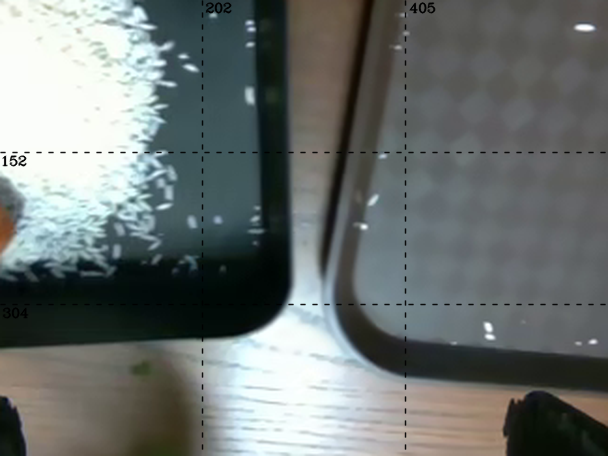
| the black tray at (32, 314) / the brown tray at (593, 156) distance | 25 cm |
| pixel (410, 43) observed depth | 24 cm |
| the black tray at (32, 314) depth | 25 cm |
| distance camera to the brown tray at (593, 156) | 27 cm |
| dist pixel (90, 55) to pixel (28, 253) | 9 cm |
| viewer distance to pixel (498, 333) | 30 cm |
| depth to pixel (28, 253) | 26 cm |
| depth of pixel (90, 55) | 23 cm |
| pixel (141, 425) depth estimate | 29 cm |
